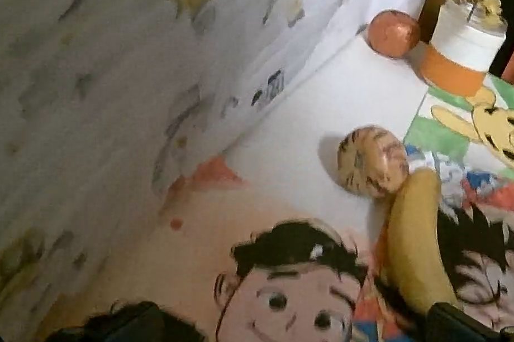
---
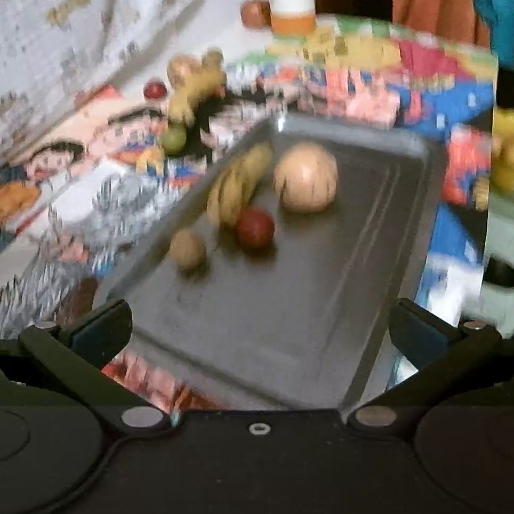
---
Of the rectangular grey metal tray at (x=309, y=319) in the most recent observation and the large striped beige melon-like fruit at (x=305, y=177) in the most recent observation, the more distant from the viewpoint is the large striped beige melon-like fruit.
